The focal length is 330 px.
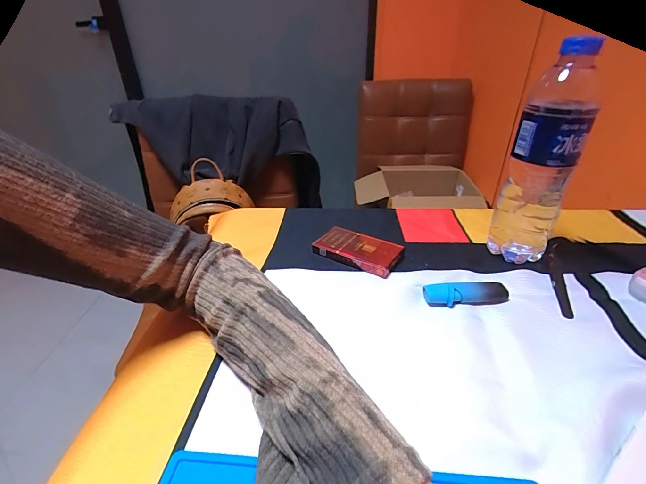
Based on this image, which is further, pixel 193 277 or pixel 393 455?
pixel 193 277

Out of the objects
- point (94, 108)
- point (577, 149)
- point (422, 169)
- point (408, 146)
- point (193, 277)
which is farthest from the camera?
point (94, 108)

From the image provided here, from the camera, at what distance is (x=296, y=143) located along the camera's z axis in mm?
868

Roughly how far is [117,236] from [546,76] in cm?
40.5

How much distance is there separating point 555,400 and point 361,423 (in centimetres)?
16.2

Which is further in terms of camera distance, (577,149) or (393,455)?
(577,149)

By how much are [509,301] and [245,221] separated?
40.5 cm

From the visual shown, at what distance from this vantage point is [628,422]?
0.738 feet

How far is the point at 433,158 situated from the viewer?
4.167ft

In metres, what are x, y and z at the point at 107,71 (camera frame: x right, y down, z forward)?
(-0.980, -0.778, 1.522)

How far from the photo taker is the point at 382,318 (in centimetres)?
36.0

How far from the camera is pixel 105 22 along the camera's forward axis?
4.584 ft

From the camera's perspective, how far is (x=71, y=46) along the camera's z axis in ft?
4.78

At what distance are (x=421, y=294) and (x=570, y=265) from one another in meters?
0.19

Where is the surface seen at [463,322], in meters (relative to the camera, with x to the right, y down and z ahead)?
(0.134, 0.076, 0.318)

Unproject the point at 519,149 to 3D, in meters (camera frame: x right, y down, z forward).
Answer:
(0.206, -0.097, 0.350)

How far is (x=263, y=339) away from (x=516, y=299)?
10.32 inches

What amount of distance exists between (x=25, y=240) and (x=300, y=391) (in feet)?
0.64

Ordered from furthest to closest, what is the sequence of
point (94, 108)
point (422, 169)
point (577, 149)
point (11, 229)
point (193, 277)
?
point (94, 108)
point (422, 169)
point (577, 149)
point (193, 277)
point (11, 229)

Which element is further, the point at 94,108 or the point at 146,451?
the point at 94,108

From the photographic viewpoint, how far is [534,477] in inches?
7.97

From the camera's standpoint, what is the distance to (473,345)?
0.957 ft

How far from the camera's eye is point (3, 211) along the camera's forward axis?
0.637 ft
